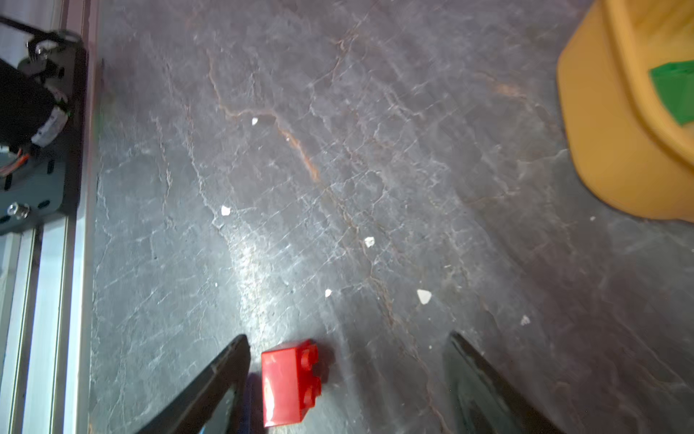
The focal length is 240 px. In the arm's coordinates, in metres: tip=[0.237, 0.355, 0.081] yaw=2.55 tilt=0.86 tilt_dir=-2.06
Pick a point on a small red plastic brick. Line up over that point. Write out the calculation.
Small red plastic brick: pixel (289, 383)
Spot straight below the gripper: (352, 336)
Gap right in the image ≈ -0.031 m
Gap up in the image ≈ -0.018 m
Image right, in the arm's axes = (cos(yaw), sin(yaw)) = (cos(2.55), sin(2.55)) = (-0.830, 0.558)
Image up, in the arm's axes = (-sin(yaw), cos(yaw)) = (-0.558, -0.830)
Move = gap right × image right + gap up × image up = -0.031 × (-0.830, 0.558) + (-0.018) × (-0.558, -0.830) = (0.036, -0.002) m
Goal = tip + move = (0.237, 0.355) + (0.036, -0.002) = (0.273, 0.353) m
Length of the move = √(0.036² + (-0.002)²) = 0.036 m
Lined up before the move (within 0.02 m)? 0.036 ≥ 0.02, so no
